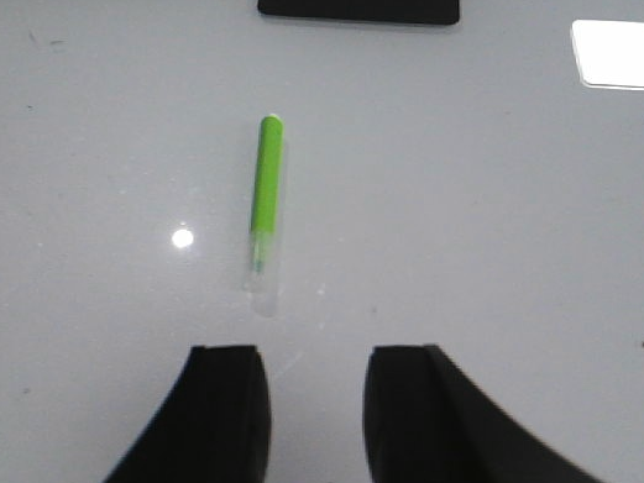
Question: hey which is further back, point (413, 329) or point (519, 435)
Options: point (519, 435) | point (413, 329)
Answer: point (413, 329)

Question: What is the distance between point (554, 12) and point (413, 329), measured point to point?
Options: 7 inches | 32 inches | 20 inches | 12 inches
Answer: 12 inches

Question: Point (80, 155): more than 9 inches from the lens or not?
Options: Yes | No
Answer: Yes

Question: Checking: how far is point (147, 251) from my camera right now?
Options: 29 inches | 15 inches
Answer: 15 inches

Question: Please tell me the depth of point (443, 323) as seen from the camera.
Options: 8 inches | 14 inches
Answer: 14 inches

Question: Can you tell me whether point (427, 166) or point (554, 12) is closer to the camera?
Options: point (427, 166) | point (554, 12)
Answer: point (427, 166)

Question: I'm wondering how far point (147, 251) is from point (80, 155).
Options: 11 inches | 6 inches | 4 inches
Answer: 4 inches

